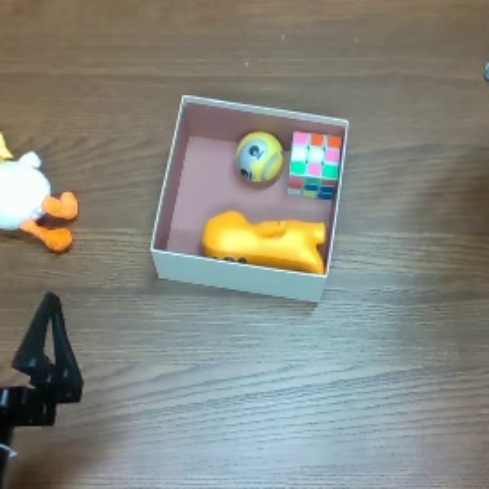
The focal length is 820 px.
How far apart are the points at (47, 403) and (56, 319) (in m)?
0.068
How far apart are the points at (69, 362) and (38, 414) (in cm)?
4.8
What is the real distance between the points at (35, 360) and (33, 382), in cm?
2.6
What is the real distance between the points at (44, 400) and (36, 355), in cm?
5.3
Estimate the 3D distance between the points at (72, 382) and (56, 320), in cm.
5.3
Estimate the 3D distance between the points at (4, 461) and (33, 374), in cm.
7.1
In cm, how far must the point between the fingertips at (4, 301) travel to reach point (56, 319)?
5.7
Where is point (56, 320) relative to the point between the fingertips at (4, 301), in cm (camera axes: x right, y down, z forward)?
5.0, 1.5, -2.4
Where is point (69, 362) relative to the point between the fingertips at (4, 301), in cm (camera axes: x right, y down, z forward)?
6.2, 4.8, -3.0
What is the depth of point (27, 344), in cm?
62.9
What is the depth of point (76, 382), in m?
0.659
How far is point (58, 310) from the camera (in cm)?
67.5
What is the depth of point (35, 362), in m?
0.613
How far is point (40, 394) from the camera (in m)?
0.656
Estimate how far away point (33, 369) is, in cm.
61.8
